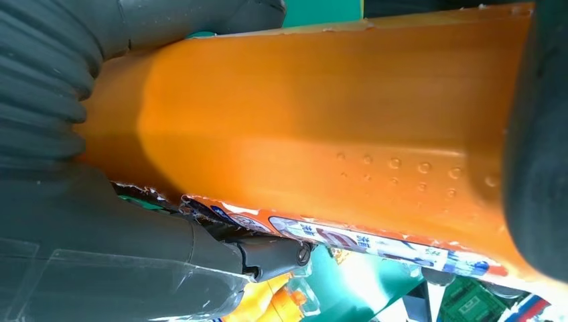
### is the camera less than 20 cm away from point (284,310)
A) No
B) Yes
A) No

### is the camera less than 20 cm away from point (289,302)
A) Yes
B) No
B) No

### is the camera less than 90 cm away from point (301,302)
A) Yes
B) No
A) Yes

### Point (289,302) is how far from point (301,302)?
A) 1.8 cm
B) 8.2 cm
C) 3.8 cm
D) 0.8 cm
A) 1.8 cm

